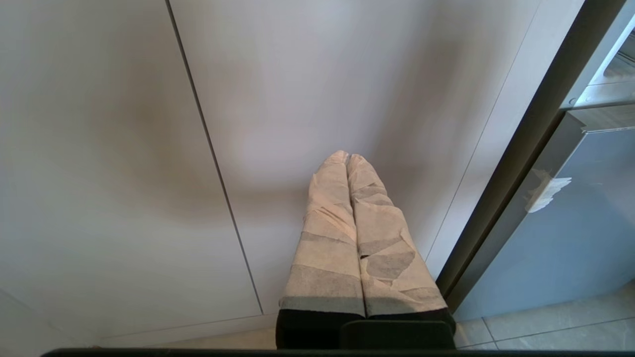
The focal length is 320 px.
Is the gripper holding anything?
No, its fingers are together with nothing visible between them.
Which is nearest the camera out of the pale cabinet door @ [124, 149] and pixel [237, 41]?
pixel [237, 41]
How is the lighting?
The light is soft and uneven, with blurry shadows across the pale surface.
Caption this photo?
A gripper with tape-wrapped fingers points toward smooth, pale panels above a tiled floor.
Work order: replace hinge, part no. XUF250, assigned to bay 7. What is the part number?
XUF250
